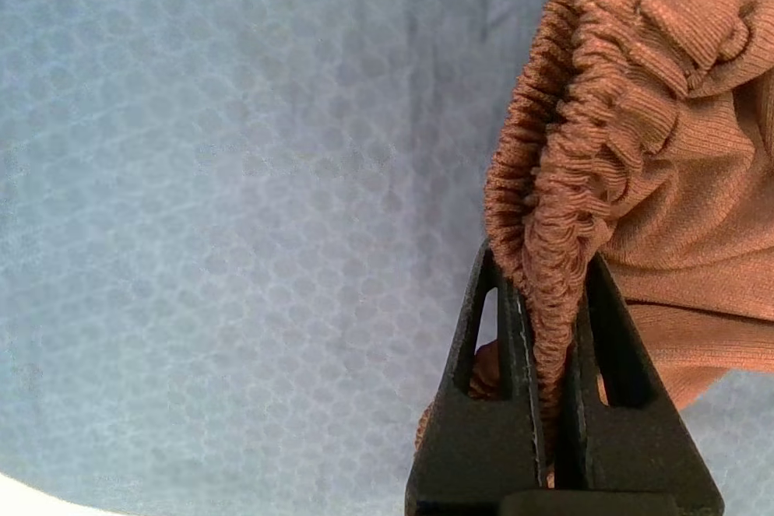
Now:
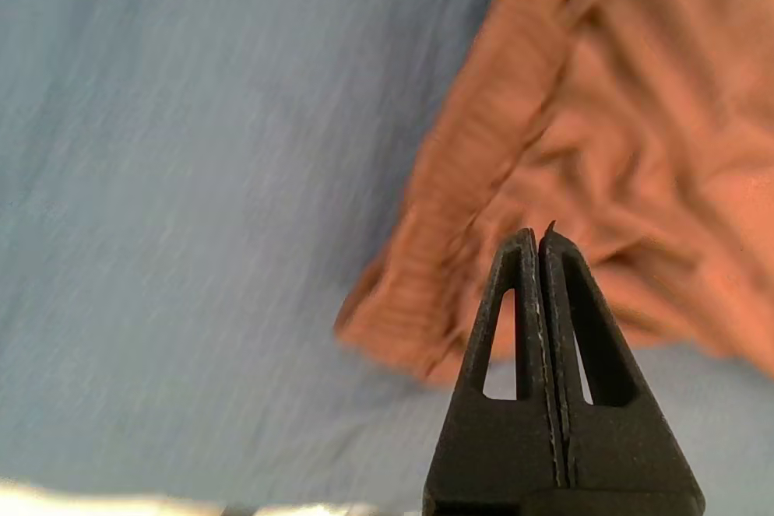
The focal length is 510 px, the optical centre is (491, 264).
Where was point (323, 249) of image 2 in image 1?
[368, 263]
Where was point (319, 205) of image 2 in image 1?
[354, 204]
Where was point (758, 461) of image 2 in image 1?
out of view
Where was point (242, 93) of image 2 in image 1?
[225, 60]
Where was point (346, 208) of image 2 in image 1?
[392, 203]
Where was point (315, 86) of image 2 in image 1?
[322, 30]
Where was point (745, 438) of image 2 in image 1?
out of view
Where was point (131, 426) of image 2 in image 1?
[187, 479]
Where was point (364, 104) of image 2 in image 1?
[398, 45]
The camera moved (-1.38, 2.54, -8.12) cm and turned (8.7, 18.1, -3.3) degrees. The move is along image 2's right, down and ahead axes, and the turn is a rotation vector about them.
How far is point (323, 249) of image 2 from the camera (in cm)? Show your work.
In image 1: (368, 263)
Lens distortion: small
Without the rotation = (368, 263) rotated by (-8.7, -18.1, 3.3) degrees = (172, 334)
Disparity in x = 172 - 323 = -151 px
Pixels from centre = 172 - 491 = -319 px
Depth = (focal length · move right - pixels from centre · move ahead) / disparity = (510 · (-1.38) - (-319) · (-8.12)) / (-151) = (-703.8 - 2590.28) / (-151) = -3294.08 / (-151) = 21.8 cm
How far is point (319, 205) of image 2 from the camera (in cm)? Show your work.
In image 1: (354, 204)
Lens distortion: small
Without the rotation = (354, 204) rotated by (-8.7, -18.1, 3.3) degrees = (162, 265)
Disparity in x = 162 - 319 = -157 px
Pixels from centre = 162 - 491 = -329 px
Depth = (focal length · move right - pixels from centre · move ahead) / disparity = (510 · (-1.38) - (-329) · (-8.12)) / (-157) = (-703.8 - 2671.48) / (-157) = -3375.28 / (-157) = 21.5 cm
